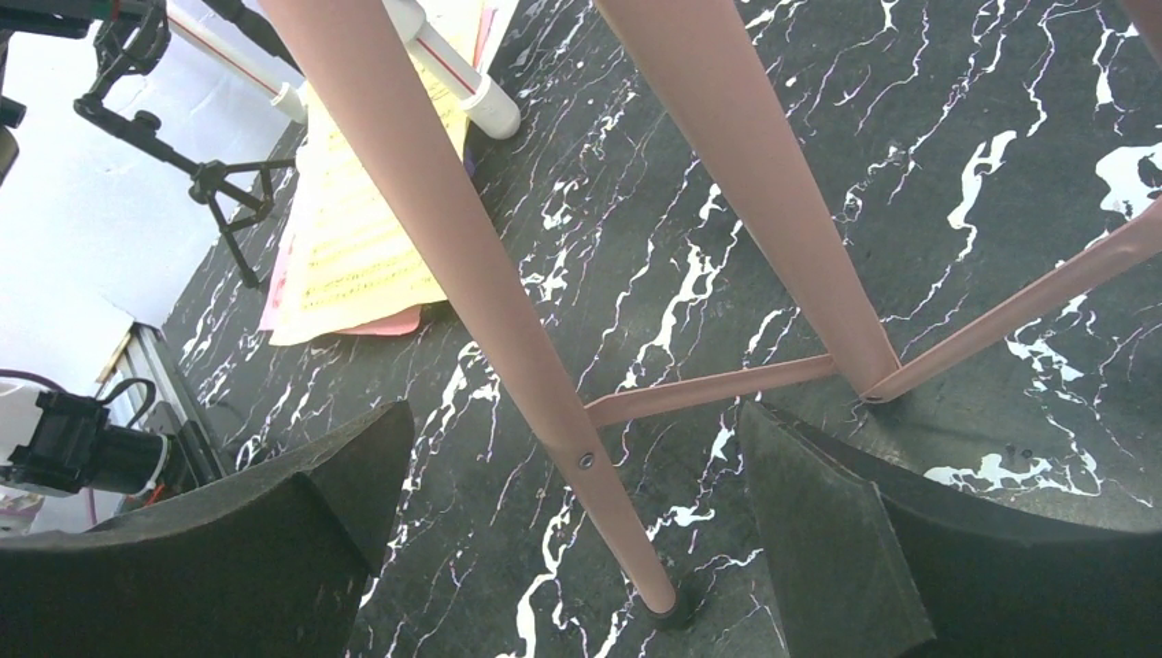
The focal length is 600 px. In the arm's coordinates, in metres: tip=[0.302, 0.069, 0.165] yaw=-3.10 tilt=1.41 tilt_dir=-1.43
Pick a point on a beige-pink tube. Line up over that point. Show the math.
Beige-pink tube: at (340, 37)
Spot straight below the gripper: (574, 411)
Error right in the picture ≈ 0.018 m, ignoring height (the point only appears left of the landing spot because of the viewpoint)
Error up in the picture ≈ 0.023 m
Picture right, in the arm's axes = (cos(yaw), sin(yaw)) = (cos(-3.10), sin(-3.10)) = (-0.999, -0.042)
Picture up, in the arm's axes = (-sin(yaw), cos(yaw)) = (0.042, -0.999)
Move = error right × picture right + error up × picture up = 0.018 × (-0.999, -0.042) + 0.023 × (0.042, -0.999) = (-0.017, -0.024) m
New position = tip + move = (0.302, 0.069) + (-0.017, -0.024) = (0.285, 0.045) m
Length of the move = √((-0.017)² + (-0.024)²) = 0.029 m
Lined up before moving (within 0.02 m)? 0.029 ≥ 0.02, so no
